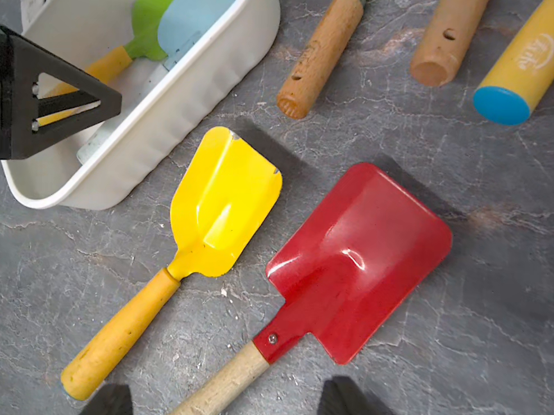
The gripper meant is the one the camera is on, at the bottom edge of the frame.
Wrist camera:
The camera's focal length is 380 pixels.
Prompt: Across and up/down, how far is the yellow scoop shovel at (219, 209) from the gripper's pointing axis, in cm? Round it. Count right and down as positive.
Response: -1, 4

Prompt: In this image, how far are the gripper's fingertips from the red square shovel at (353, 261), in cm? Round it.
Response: 14

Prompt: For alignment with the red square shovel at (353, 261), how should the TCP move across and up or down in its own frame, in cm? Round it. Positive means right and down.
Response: 7, 4

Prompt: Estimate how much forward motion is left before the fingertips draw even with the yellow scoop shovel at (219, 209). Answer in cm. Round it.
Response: 17

